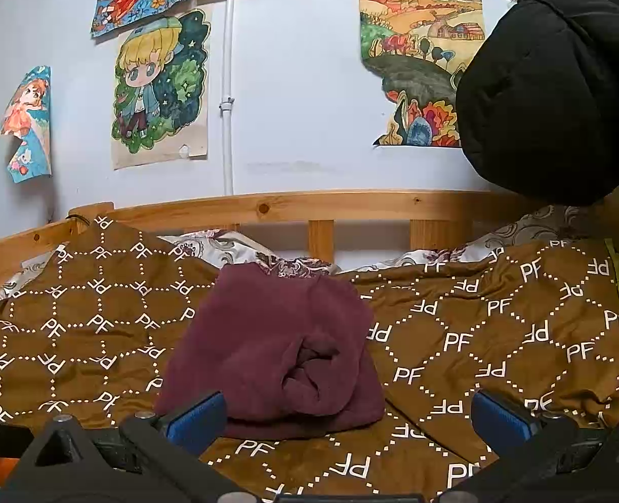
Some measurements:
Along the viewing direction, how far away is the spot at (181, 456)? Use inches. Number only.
2.7
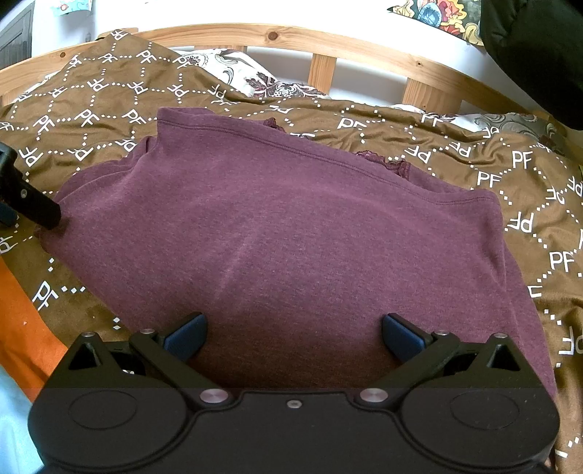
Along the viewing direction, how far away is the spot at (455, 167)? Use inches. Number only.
11.5
